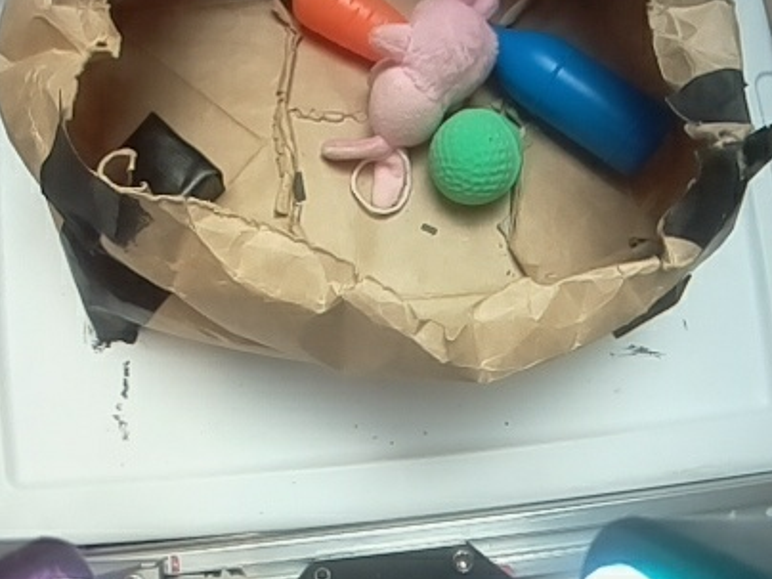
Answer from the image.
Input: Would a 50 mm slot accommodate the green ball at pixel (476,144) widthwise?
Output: Yes.
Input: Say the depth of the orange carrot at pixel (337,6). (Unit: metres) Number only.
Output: 0.287
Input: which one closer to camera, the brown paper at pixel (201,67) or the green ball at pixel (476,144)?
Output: green ball
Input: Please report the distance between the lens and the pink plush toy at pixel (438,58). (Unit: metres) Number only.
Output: 0.264
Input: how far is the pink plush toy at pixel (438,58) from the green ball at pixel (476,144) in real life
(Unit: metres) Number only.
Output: 0.041
